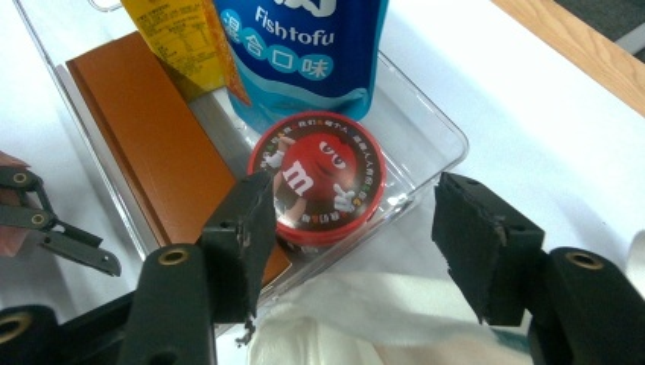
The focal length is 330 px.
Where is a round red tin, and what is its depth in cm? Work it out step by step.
Position in the image: (320, 178)
Opposite edges: (294, 116), (348, 234)
Apparent size = √((348 - 294)² + (234 - 116)²) = 130 px
True size ≈ 6.4 cm
Depth = focal length · true size / apparent size = 330 · 6.4 / 130 = 16.2 cm
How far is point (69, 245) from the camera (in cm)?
16.6
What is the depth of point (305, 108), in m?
0.175
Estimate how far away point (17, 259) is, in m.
0.217
